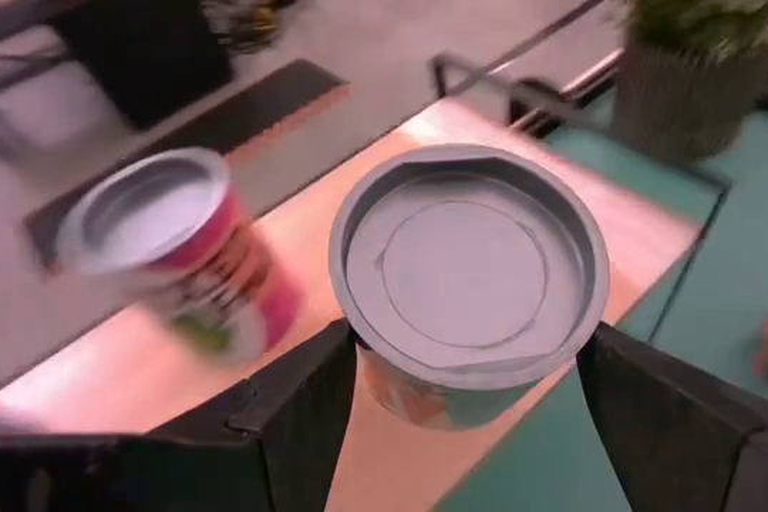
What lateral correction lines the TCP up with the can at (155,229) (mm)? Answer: left 117 millimeters
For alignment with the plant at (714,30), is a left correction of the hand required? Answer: nope
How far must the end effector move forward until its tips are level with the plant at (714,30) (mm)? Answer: about 294 millimeters
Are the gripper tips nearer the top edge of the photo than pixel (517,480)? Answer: yep
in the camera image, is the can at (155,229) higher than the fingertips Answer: yep
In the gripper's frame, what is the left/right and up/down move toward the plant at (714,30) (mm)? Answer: right 210 millimeters and up 102 millimeters
